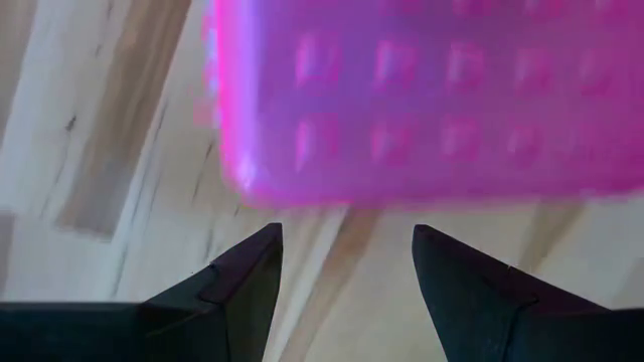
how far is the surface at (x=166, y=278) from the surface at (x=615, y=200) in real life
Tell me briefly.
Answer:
0.242 metres
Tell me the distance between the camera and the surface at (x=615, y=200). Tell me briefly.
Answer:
0.184 metres, roughly.
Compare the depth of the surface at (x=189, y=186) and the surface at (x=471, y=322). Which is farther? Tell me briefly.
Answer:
the surface at (x=189, y=186)
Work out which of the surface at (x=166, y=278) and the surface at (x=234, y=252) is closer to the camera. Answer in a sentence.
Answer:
The surface at (x=234, y=252) is closer to the camera.
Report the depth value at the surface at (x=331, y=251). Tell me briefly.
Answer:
Looks like 0.157 metres.
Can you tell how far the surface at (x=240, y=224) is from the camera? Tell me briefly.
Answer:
Looks like 0.145 metres.
